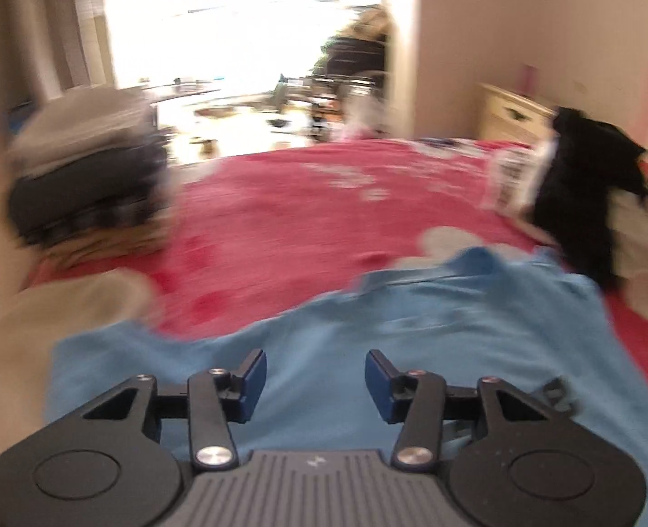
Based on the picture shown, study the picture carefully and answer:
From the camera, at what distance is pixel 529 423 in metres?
0.063

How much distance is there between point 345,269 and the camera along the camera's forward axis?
406 millimetres

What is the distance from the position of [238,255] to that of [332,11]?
3.021 metres

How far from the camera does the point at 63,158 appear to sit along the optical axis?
35.9 cm

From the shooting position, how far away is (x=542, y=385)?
0.864 feet

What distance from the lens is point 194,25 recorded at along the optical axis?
7.566 ft

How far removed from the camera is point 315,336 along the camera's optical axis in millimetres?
323

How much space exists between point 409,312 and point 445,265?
10.1 centimetres

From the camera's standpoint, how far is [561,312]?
1.039 feet

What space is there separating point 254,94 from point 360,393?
9.410 ft

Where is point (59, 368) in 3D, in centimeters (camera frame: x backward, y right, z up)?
(-21.6, -22.5, -8.6)

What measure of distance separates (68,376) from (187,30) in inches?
124.67

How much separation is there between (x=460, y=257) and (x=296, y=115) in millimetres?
2131

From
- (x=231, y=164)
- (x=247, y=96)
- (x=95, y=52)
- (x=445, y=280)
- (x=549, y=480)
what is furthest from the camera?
(x=247, y=96)

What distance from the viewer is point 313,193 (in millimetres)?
547

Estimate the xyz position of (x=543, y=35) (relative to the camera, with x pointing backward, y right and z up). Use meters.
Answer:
(-1.262, 1.200, 1.264)

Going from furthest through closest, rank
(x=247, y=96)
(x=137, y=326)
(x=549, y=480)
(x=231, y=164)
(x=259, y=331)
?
1. (x=247, y=96)
2. (x=231, y=164)
3. (x=259, y=331)
4. (x=137, y=326)
5. (x=549, y=480)

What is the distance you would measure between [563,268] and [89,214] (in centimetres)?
65.6

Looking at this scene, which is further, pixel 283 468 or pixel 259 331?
pixel 259 331

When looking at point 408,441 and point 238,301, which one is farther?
point 238,301

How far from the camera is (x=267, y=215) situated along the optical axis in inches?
19.67

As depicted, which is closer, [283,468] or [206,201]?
[283,468]

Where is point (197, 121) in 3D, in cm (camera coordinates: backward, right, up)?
(-238.7, -97.7, 111.8)
